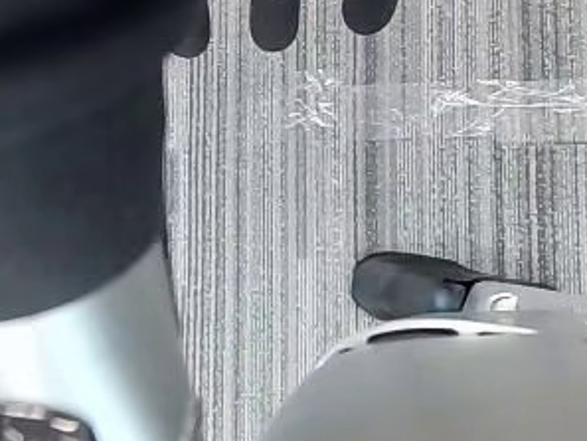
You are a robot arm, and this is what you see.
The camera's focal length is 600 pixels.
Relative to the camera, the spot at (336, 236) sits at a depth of 63 centimetres.
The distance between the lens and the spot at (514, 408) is 10 centimetres.
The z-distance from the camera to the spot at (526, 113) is 60 centimetres.
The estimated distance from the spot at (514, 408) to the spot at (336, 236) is 53 centimetres.
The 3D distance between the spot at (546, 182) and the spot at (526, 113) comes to 7 centimetres.
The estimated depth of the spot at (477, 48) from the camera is 61 centimetres.
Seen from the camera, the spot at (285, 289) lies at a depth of 64 centimetres.
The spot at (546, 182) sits 60 centimetres from the camera.
